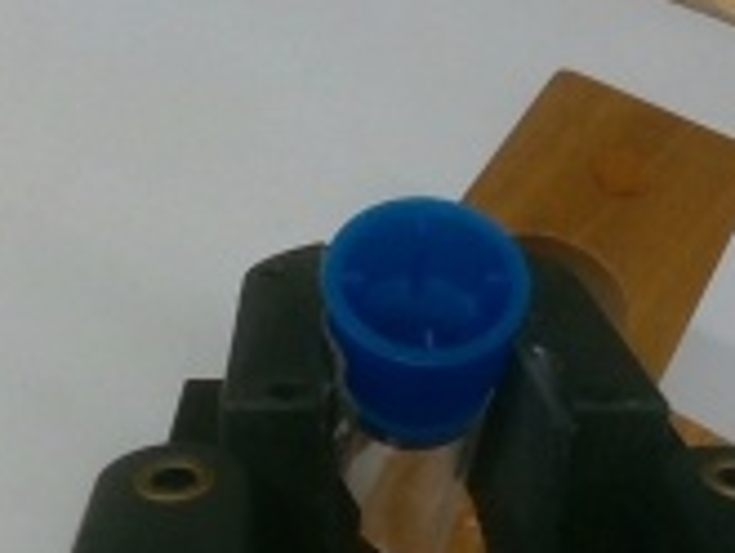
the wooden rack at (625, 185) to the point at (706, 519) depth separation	7.5 cm
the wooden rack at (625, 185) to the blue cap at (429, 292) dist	6.7 cm
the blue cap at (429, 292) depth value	8.6 cm
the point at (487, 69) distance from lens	28.7 cm
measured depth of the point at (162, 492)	6.9 cm
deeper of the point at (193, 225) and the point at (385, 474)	The point at (193, 225)
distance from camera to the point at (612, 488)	7.5 cm
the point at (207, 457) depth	7.3 cm
